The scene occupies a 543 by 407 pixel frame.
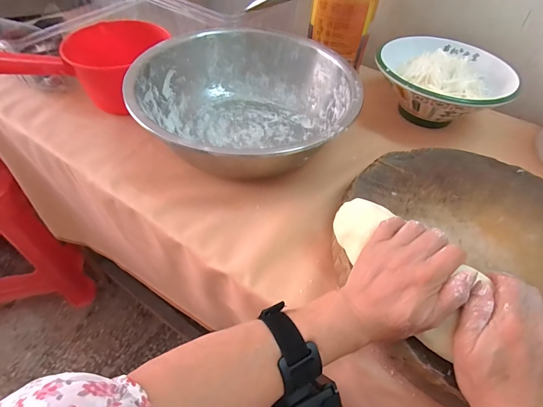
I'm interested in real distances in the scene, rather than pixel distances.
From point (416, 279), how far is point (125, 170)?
1.398 ft

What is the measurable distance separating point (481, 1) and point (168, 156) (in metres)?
0.66

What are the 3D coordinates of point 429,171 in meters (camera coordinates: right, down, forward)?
(0.231, -0.046, 0.472)

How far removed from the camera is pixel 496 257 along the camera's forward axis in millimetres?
379

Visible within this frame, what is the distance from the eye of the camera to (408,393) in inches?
12.56

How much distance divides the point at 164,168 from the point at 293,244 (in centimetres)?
24.5

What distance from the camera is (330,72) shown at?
1.826ft

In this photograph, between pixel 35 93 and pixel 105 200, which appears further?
pixel 35 93

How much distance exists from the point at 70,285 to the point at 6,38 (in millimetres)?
779

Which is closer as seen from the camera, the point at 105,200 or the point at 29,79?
the point at 105,200

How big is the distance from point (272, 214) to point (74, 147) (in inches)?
13.63

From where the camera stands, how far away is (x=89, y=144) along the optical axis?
53.4 centimetres

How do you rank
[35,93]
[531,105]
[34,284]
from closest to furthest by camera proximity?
[35,93] < [531,105] < [34,284]

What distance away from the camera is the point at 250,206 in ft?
1.50

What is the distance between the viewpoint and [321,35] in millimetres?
642

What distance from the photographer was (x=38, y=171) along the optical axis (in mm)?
625

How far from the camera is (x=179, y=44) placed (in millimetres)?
558

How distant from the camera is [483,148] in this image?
615 mm

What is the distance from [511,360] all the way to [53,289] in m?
1.16

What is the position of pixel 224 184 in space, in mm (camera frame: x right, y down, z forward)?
(-70, -28, 487)

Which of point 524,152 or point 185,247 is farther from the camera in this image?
point 524,152

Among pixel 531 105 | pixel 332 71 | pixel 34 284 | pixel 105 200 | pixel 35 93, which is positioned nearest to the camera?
pixel 105 200

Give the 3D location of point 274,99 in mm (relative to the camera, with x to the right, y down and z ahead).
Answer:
(6, -206, 639)
